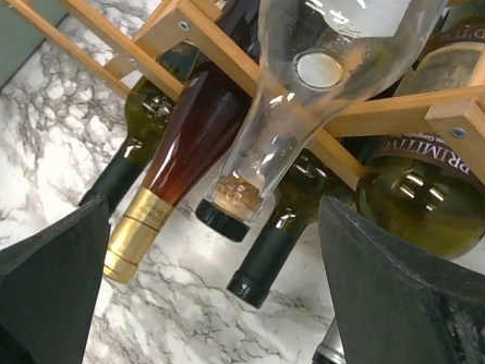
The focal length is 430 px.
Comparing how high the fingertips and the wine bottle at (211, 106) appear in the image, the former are lower.
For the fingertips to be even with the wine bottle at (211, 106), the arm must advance 14 centimetres.
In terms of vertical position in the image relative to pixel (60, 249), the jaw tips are further up.
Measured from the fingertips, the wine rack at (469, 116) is 11 centimetres away.
